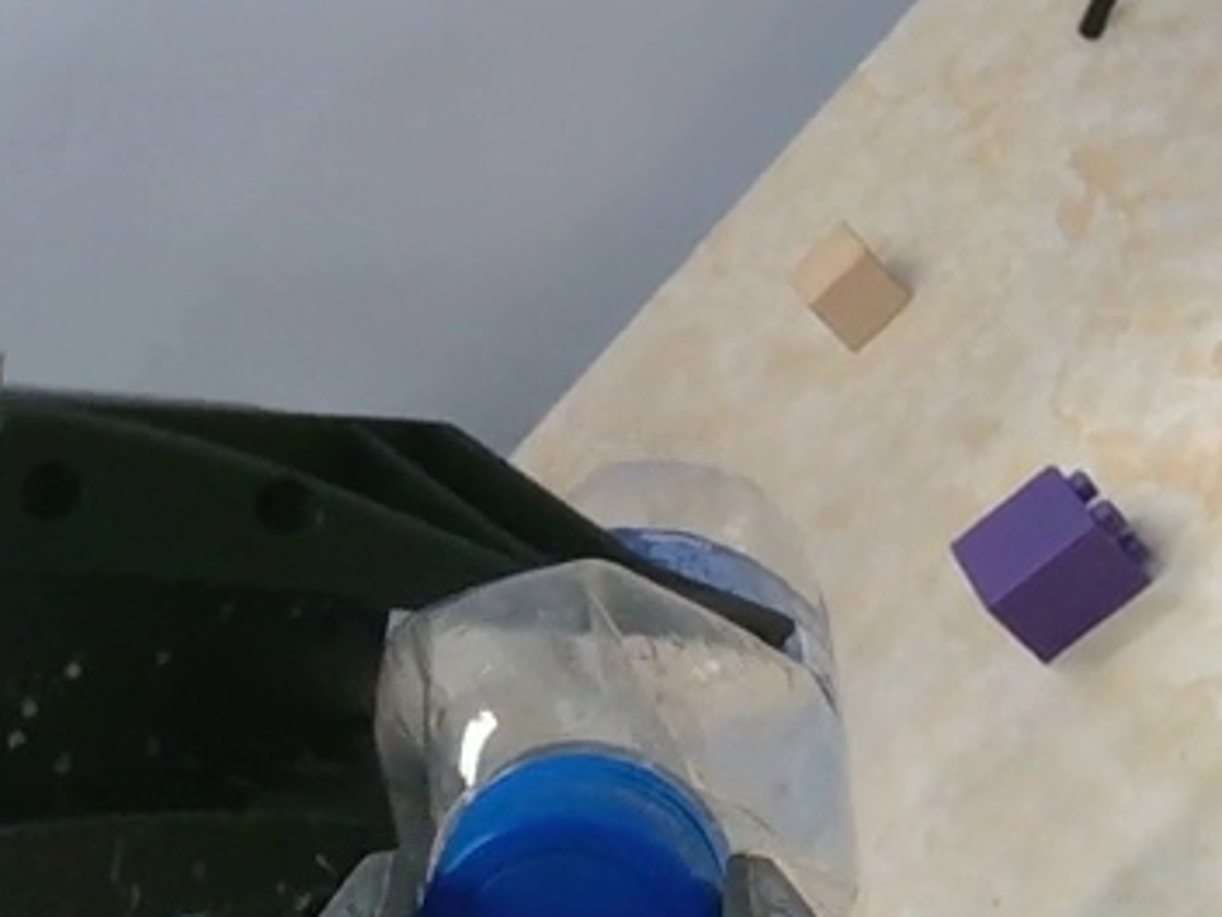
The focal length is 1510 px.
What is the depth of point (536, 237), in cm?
75.3
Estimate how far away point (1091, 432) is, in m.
0.469
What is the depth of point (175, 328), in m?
0.721
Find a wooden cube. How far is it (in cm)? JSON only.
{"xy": [852, 290], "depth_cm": 56.7}
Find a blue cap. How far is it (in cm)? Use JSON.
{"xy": [574, 884], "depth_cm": 12.9}
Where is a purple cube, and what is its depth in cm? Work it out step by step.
Position in the image: (1057, 560)
Edge pixels: (990, 611), (1118, 510)
Size in pixels = sqrt((1118 - 990)^2 + (611 - 510)^2) = 163 px
Real size: about 4.4 cm
Depth = focal length * real size / size in pixels = 1510 * 4.4 / 163 = 40.8 cm
